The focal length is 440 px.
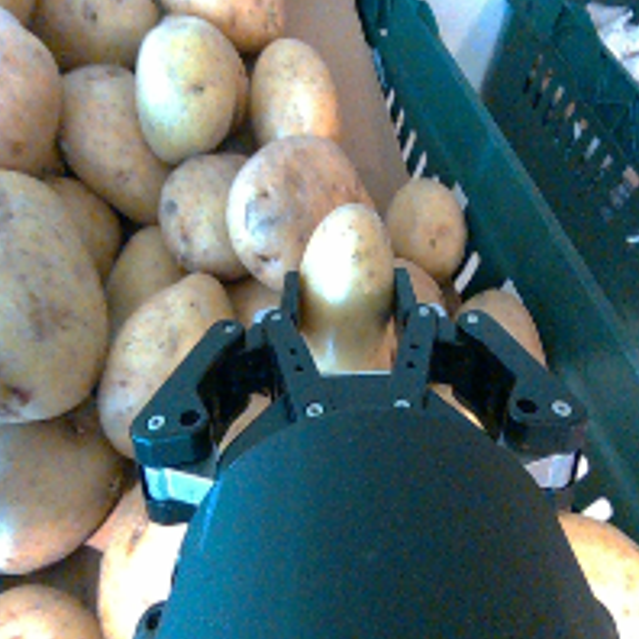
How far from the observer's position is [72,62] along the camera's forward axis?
1.070 ft

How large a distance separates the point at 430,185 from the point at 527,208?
0.072 metres

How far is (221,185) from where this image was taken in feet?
0.908

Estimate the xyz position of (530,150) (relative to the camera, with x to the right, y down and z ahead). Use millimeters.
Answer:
(260, -156, 533)

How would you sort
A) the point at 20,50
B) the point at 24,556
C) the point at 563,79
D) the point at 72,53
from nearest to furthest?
the point at 24,556 < the point at 20,50 < the point at 72,53 < the point at 563,79

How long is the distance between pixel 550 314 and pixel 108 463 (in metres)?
0.275

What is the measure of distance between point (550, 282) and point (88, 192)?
31.4cm

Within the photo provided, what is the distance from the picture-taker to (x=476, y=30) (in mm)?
543

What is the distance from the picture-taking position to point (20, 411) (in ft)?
0.675

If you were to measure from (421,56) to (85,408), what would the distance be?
0.320 metres

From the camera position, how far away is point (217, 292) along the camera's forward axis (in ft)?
0.848

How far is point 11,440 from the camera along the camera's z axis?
0.718 ft

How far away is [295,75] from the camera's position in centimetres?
33.0

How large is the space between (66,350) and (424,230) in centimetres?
23.4

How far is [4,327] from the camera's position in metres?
0.196

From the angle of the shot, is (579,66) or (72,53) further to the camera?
(579,66)

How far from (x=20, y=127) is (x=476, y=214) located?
0.306m

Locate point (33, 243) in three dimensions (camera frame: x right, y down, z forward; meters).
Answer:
(-0.142, -0.028, 0.220)

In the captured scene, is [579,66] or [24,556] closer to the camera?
[24,556]

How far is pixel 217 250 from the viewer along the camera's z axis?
270 millimetres

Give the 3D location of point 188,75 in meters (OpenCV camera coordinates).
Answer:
(-0.081, -0.113, 0.271)

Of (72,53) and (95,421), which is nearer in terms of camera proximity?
(95,421)

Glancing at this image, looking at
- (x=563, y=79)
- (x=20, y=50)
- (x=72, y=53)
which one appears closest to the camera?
(x=20, y=50)
